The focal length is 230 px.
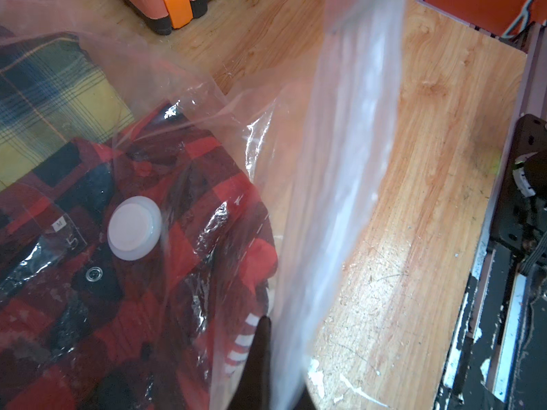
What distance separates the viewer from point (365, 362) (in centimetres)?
23.2

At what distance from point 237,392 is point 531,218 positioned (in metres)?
0.385

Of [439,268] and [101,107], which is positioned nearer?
[101,107]

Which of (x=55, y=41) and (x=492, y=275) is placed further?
(x=492, y=275)

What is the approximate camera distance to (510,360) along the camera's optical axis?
242mm

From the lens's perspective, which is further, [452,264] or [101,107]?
[452,264]

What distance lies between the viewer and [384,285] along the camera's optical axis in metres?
0.254

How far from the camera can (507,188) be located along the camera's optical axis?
295mm

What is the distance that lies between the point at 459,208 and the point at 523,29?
1.328 feet

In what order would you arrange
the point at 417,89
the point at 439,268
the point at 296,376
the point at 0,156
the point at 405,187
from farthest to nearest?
the point at 417,89 > the point at 405,187 > the point at 439,268 > the point at 0,156 > the point at 296,376

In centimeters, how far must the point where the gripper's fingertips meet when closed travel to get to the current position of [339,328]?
17.2

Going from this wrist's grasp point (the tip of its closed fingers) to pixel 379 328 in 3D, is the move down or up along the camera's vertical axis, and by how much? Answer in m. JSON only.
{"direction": "down", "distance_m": 0.072}

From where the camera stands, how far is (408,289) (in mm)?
255

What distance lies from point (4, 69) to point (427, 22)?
1.832 feet

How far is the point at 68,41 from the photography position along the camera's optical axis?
8.46 inches

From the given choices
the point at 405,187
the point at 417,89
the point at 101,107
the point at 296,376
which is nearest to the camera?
the point at 296,376

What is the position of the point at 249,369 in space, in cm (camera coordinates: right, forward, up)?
(-0.7, 7.0, -4.6)

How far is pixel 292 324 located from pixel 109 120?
0.272 m

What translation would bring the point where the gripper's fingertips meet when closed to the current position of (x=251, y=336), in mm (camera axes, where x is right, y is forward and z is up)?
(-20, 118, -64)

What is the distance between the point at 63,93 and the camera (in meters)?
0.214

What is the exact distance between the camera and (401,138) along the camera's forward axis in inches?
12.25

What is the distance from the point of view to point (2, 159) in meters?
0.196

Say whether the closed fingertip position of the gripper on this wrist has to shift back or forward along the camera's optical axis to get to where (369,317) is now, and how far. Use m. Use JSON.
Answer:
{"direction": "forward", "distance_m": 0.147}

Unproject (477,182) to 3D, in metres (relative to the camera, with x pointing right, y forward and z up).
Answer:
(0.265, 0.299, 0.027)

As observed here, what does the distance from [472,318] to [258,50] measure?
41.3cm

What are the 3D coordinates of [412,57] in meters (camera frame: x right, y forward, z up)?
(0.218, 0.356, 0.217)

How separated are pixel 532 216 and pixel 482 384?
0.192 meters
